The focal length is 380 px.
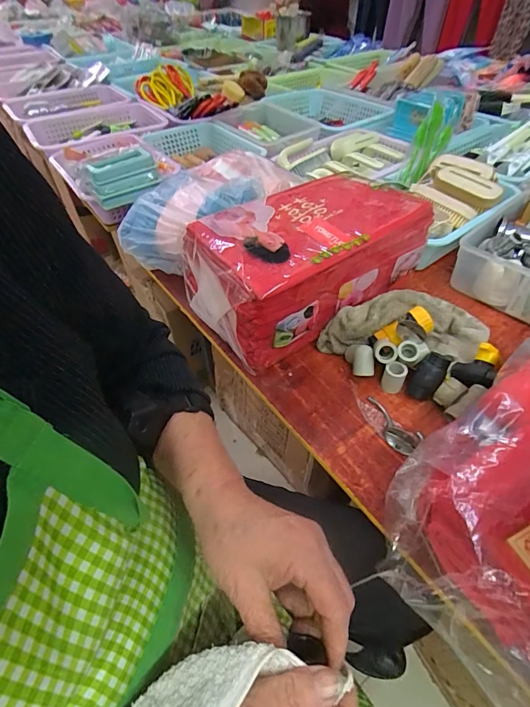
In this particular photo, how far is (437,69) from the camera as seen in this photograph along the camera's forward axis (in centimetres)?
118.1

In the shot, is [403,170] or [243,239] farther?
[403,170]

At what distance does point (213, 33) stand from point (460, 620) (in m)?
2.649

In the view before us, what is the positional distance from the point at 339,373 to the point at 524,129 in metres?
0.837

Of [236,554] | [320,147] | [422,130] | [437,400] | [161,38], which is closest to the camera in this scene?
[236,554]

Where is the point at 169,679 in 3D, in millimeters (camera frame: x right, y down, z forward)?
(-57, 195, 226)

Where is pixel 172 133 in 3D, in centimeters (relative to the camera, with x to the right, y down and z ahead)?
(-25.7, -60.9, 104.8)

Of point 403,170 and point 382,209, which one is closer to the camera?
point 382,209

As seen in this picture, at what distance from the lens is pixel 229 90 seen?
1.199 metres

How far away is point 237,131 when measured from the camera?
1016 millimetres

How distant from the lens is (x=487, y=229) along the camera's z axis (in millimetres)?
648

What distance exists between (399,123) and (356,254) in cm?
69.0

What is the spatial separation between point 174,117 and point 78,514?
45.81 inches

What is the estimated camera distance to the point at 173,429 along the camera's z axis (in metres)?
0.307

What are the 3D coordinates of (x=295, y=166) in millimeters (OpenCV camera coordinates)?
(68, -423, 856)

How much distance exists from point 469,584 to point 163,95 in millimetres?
1425

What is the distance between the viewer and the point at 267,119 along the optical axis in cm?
114.5

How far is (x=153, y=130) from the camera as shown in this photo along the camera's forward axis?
1068 millimetres

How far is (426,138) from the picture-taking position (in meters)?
0.797

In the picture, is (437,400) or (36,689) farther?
(437,400)

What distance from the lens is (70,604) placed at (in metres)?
0.193

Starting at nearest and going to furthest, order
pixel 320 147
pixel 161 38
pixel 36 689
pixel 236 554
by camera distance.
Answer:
pixel 36 689
pixel 236 554
pixel 320 147
pixel 161 38

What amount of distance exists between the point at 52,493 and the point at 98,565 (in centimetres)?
5.1
